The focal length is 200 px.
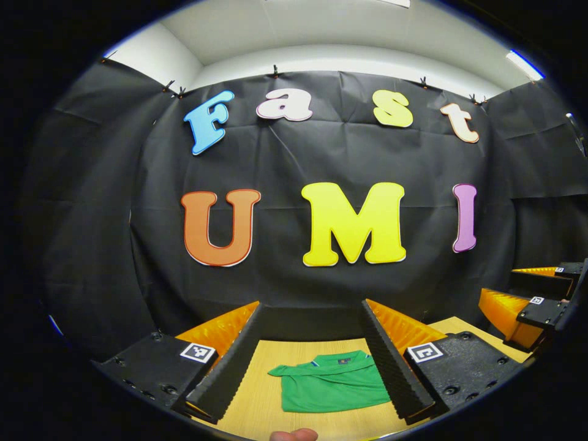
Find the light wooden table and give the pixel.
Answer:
(260, 402)

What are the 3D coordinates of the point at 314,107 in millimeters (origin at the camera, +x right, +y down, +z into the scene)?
(67, -510, 656)

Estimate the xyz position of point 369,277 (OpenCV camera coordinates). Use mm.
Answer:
(231, 204, 555)

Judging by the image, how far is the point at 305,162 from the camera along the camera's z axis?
0.62m

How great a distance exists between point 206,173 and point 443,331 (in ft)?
3.56

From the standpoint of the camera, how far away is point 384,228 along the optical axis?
22.30 inches

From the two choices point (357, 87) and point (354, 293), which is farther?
point (357, 87)

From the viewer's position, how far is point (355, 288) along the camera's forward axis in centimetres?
55.5

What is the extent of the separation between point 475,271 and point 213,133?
1.24 m

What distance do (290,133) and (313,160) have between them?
0.497ft

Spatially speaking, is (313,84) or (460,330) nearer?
(460,330)

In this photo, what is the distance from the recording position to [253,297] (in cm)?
58.2

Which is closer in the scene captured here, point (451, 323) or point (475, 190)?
point (451, 323)

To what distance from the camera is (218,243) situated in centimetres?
61.5

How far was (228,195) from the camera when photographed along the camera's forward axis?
634 millimetres

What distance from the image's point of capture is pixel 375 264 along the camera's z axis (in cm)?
56.0

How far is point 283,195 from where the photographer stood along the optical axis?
0.62 meters

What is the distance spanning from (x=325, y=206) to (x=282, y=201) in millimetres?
136
